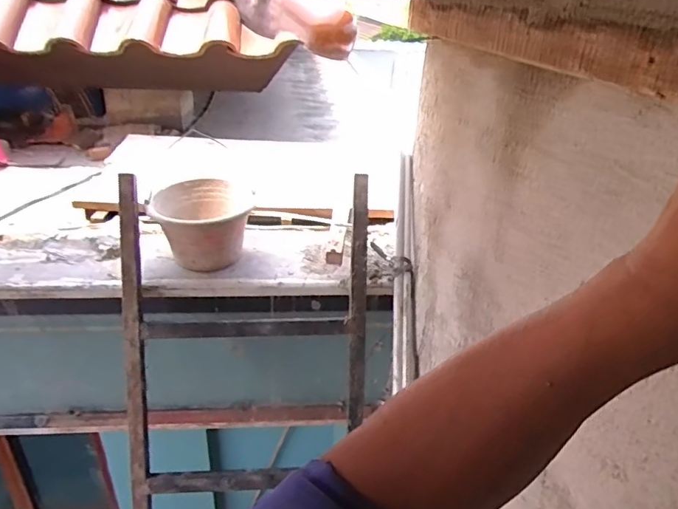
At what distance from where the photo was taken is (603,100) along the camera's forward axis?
0.497 metres

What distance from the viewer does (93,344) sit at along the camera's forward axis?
138.8cm

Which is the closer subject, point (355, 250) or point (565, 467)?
point (565, 467)

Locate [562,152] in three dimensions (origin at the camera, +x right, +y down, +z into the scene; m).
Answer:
(0.257, -0.117, 0.581)

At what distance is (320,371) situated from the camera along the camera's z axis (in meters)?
1.520

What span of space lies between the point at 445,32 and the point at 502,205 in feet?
1.100

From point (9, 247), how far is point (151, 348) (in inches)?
16.26

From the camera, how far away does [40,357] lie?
4.460 feet

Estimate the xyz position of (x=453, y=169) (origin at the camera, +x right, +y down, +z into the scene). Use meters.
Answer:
(0.208, -0.154, 0.917)

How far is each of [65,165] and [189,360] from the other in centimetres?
98.6

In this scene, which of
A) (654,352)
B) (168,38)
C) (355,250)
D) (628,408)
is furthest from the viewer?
(168,38)

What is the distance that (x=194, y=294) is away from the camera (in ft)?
3.886

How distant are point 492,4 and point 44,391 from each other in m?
1.521

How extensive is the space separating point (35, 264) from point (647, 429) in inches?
50.54

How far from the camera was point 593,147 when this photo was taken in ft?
1.718

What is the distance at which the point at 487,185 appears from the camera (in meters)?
0.771

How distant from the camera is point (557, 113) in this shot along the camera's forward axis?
1.911ft

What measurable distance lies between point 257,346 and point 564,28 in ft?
3.660

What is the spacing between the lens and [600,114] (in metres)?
0.504

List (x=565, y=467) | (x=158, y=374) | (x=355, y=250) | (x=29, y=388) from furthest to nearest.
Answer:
(x=29, y=388) → (x=158, y=374) → (x=355, y=250) → (x=565, y=467)

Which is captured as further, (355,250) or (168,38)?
(168,38)

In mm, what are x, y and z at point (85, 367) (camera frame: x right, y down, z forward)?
(-742, 331, 1451)
